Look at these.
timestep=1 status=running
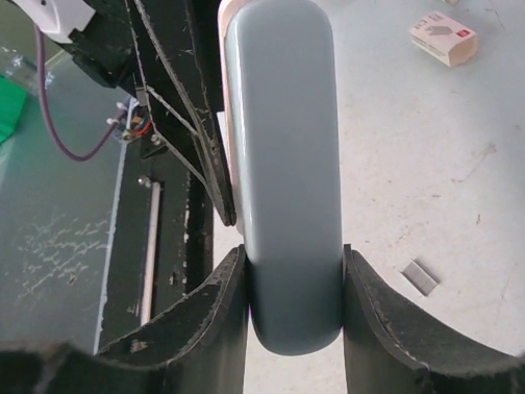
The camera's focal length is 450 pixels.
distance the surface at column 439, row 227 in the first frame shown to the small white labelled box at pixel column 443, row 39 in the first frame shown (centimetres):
16
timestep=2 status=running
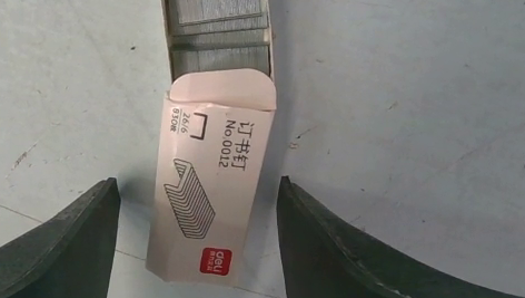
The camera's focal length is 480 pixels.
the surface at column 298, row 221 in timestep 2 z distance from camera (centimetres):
12
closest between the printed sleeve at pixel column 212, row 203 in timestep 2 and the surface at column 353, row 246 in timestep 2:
surface at column 353, row 246 in timestep 2
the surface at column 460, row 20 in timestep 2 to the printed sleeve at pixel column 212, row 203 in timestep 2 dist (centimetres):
9
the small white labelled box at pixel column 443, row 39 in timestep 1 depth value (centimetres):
36
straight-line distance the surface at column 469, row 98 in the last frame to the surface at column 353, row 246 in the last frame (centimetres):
8
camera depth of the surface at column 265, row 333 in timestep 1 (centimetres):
13
